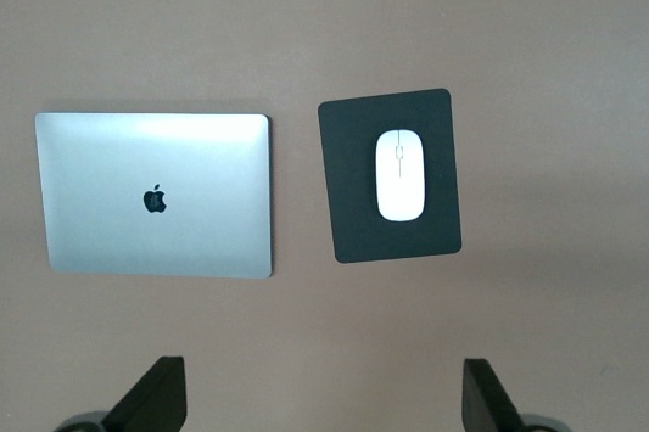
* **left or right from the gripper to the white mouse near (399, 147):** Right
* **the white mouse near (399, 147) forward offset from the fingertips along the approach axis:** 41.8 centimeters
